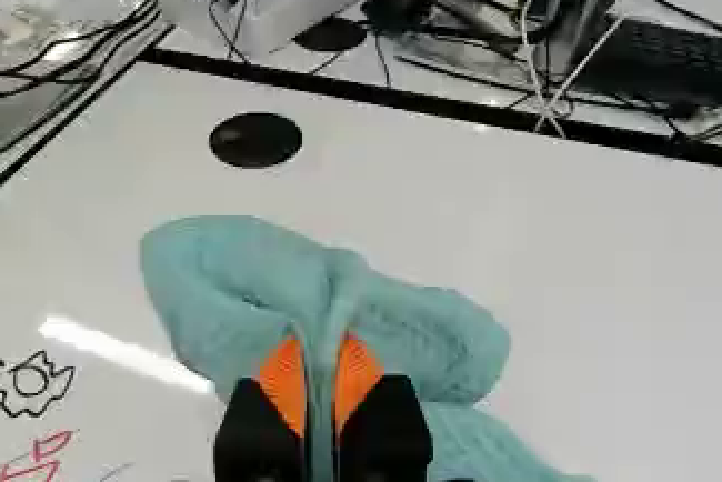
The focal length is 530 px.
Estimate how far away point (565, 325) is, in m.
0.370
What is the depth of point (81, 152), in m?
0.500
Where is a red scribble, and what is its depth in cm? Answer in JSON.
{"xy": [52, 445], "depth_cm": 31.3}
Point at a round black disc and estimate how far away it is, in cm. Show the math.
Pixel: (247, 141)
Edges: (209, 141), (301, 141)
Span in pixels = 301 − 209 = 92 px
Physical span ≈ 8.8 cm
Depth = focal length × physical span / span in pixels = 530 × 8.8 / 92 = 50.7 cm
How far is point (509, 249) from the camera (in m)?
0.417
